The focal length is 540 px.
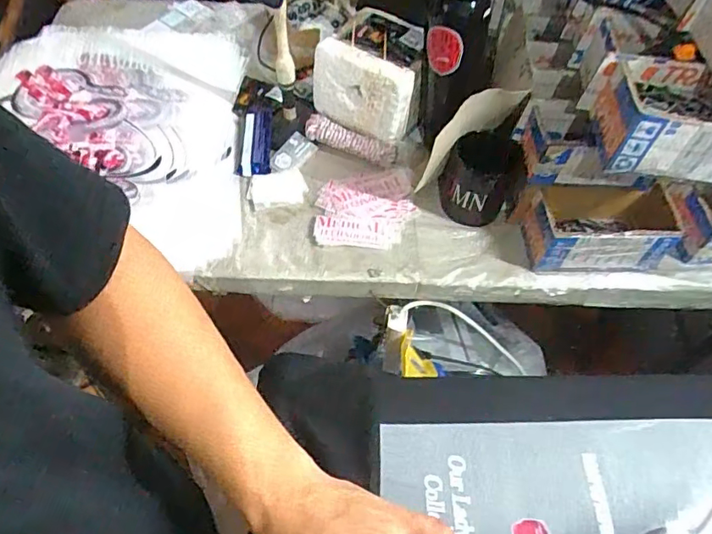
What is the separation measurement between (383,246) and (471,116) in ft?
0.63

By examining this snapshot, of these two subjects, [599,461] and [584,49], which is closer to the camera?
[599,461]

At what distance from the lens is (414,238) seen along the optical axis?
716 mm

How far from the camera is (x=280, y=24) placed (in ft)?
2.30

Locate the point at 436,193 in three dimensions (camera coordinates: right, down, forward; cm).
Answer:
(10.9, -10.0, 73.7)

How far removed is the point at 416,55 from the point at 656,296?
0.44 m

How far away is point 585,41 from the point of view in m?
0.64

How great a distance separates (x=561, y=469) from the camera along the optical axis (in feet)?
1.38

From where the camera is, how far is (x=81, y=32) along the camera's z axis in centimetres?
92.5

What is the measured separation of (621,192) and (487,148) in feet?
0.58

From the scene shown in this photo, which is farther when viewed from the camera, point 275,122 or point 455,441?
point 275,122

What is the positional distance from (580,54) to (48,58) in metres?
0.81

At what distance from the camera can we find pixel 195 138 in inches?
31.33

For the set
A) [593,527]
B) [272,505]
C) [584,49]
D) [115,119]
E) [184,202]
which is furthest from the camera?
[115,119]

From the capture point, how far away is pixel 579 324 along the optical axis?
3.158ft

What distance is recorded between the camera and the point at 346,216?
28.62 inches

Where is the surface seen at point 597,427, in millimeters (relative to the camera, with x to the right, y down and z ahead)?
(194, 129, 439)

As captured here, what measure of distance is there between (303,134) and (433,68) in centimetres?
20.7

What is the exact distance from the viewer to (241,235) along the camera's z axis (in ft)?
2.31

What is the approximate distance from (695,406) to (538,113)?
0.36 meters

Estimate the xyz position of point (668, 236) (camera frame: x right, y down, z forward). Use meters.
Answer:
(0.358, -0.036, 0.631)

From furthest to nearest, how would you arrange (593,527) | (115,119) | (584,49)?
(115,119)
(584,49)
(593,527)
